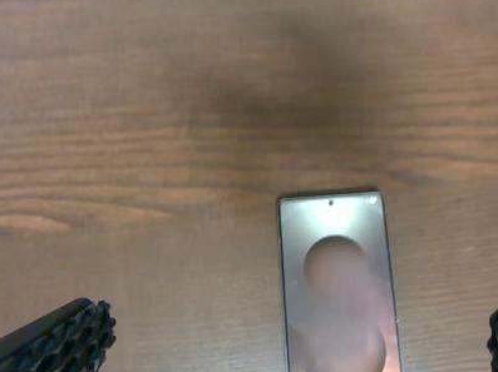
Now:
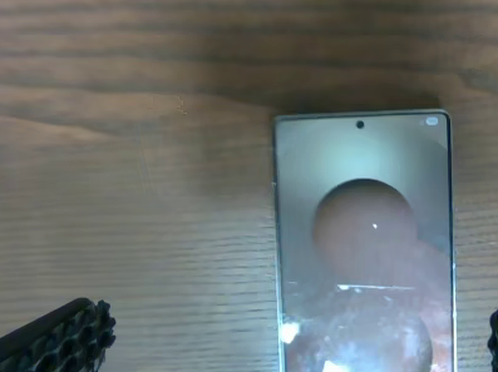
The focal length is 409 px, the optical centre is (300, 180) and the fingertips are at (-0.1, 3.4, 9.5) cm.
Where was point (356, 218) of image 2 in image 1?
[331, 260]
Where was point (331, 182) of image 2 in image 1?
[315, 238]
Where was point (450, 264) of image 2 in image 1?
[390, 287]
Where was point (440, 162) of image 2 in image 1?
[379, 223]
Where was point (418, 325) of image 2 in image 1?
[374, 328]
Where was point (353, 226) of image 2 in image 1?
[329, 265]
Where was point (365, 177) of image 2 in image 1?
[335, 234]
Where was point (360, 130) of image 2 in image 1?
[331, 206]
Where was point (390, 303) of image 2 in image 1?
[356, 315]
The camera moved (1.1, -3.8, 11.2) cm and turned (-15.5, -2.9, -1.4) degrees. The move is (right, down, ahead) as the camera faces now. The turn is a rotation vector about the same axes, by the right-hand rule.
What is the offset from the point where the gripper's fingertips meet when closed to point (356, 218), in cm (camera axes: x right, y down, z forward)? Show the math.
Same point in image 1: (331, 260)
Lens distortion: small
Without the rotation = (331, 260) rotated by (15.5, 2.9, 1.4) degrees = (351, 149)
Parallax in y = 149 - 218 = -69 px
Pixels from centre = 149 - 180 = -31 px
Depth = (focal length * move down - pixels from centre * move ahead) / parallax = (409 * (-3.8) - (-31) * 11.2) / (-69) = (-1554.2 - (-347.2)) / (-69) = -1207 / (-69) = 17.5 cm
Right of the camera = (x - centre x) * depth / focal length = (356 - 300) * 17.5 / 409 = 2.4 cm
Down from the camera = (y - centre y) * depth / focal length = (218 - 180) * 17.5 / 409 = 1.6 cm
Offset = (right, down, depth) - fingertips = (2.4, 1.6, 17.5) - (-0.1, 3.4, 9.5) = (2.5, -1.8, 8.0) cm
If I closed now, would that point be between the fingertips? no
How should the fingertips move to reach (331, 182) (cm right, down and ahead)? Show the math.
Same point in image 1: (315, 238)
Lens distortion: small
Without the rotation = (315, 238) rotated by (15.5, 2.9, 1.4) degrees = (336, 127)
Parallax in y = 127 - 182 = -55 px
Pixels from centre = 127 - 180 = -53 px
Depth = (focal length * move down - pixels from centre * move ahead) / parallax = (409 * (-3.8) - (-53) * 11.2) / (-55) = (-1554.2 - (-593.6)) / (-55) = -960.6 / (-55) = 17.5 cm
Right of the camera = (x - centre x) * depth / focal length = (331 - 300) * 17.5 / 409 = 1.3 cm
Down from the camera = (y - centre y) * depth / focal length = (182 - 180) * 17.5 / 409 = 0.1 cm
Offset = (right, down, depth) - fingertips = (1.3, 0.1, 17.5) - (-0.1, 3.4, 9.5) = (1.4, -3.3, 8.0) cm
If I closed now, would that point be between the fingertips? no
